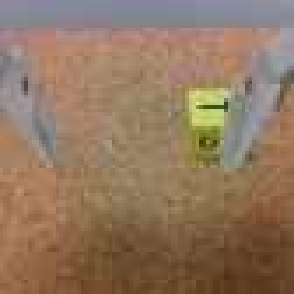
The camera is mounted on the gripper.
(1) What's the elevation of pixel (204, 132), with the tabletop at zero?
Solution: Measured up from the tabletop, pixel (204, 132) is at 2.6 centimetres.
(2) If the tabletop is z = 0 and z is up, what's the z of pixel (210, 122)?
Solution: Pixel (210, 122) is 3.3 centimetres above the tabletop.
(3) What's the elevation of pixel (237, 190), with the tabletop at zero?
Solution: Measured up from the tabletop, pixel (237, 190) is at 0.0 centimetres.
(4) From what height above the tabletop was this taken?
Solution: The camera is 21.4 centimetres above the tabletop.
